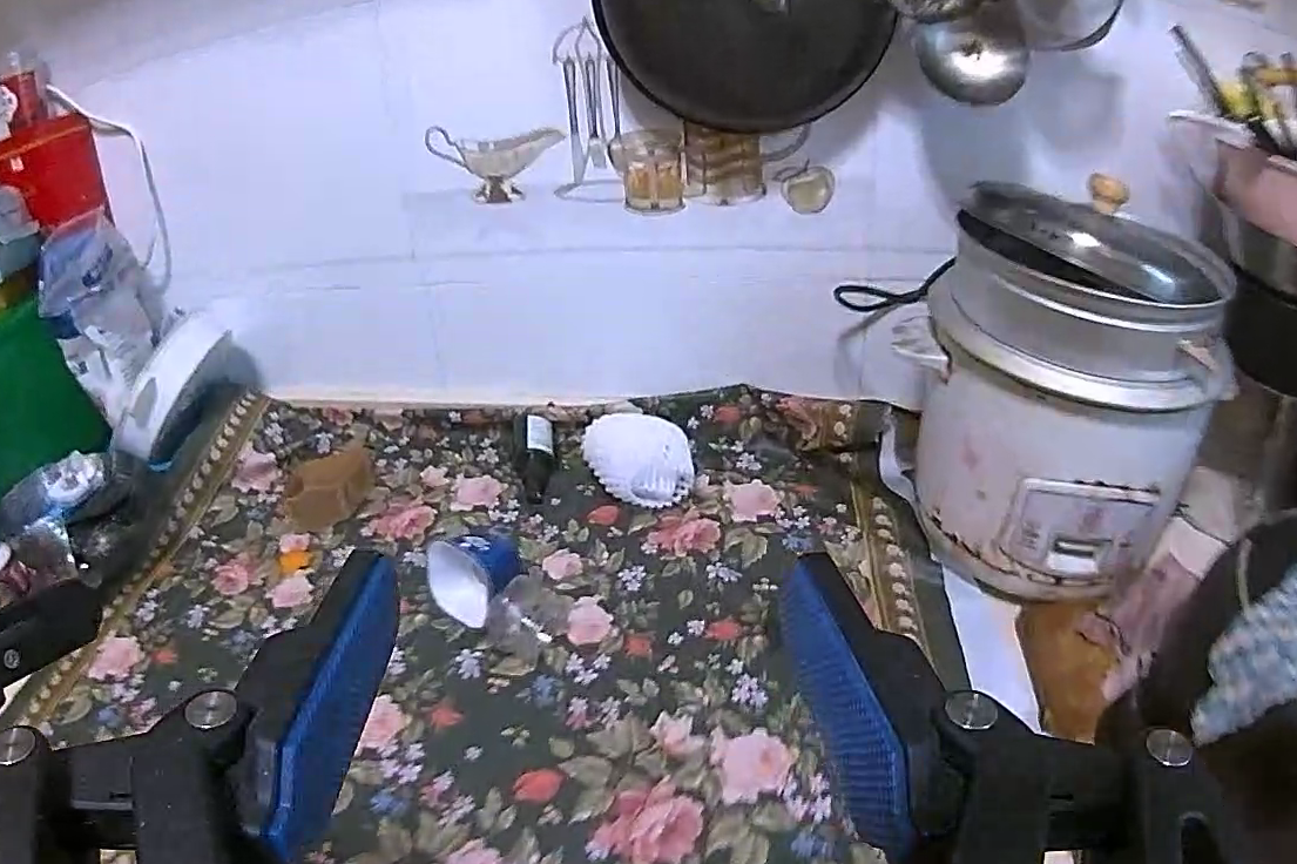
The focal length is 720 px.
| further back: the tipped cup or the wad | The wad |
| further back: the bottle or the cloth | The bottle |
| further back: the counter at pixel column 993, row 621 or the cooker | The counter |
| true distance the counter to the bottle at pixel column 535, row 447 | 426 mm |
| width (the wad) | 107 mm |
